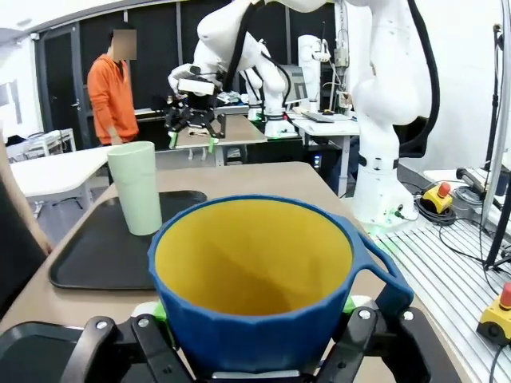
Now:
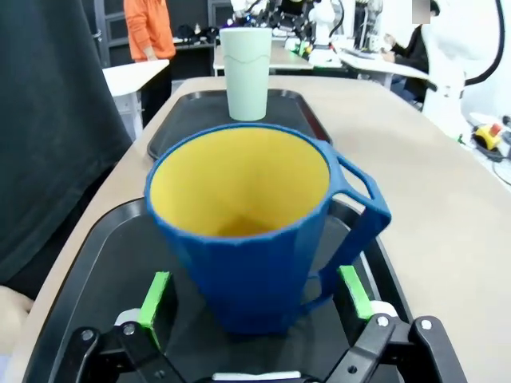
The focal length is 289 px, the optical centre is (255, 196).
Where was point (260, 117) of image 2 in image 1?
[156, 229]
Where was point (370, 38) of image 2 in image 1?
[340, 95]
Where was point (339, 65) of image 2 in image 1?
[295, 134]
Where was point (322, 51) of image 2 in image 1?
[276, 122]
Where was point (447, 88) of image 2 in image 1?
[377, 160]
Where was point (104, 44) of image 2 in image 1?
[83, 113]
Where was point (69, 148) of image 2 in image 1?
out of view
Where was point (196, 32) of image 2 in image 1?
[169, 102]
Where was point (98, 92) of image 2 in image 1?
[10, 219]
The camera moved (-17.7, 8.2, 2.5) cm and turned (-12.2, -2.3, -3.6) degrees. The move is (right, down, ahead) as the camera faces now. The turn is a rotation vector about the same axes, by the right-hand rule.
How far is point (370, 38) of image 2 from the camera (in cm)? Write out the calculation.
Same point in image 1: (340, 95)
Lens distortion: too large to triangulate
Depth: about 411.2 cm
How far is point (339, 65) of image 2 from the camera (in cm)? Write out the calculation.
Same point in image 1: (295, 134)
Lens distortion: too large to triangulate
Depth: about 166.2 cm
